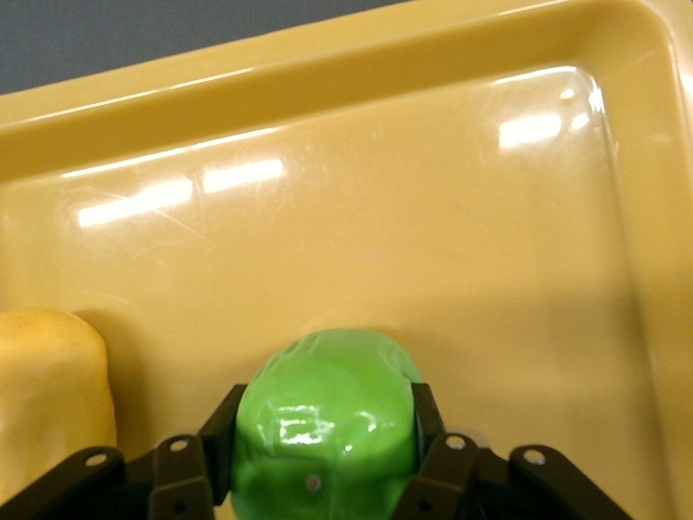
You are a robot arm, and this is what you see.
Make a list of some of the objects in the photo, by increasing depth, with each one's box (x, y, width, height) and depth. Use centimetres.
yellow pepper: [0, 309, 116, 195], 15.9 cm
yellow plastic tray: [0, 0, 693, 520], 17.9 cm

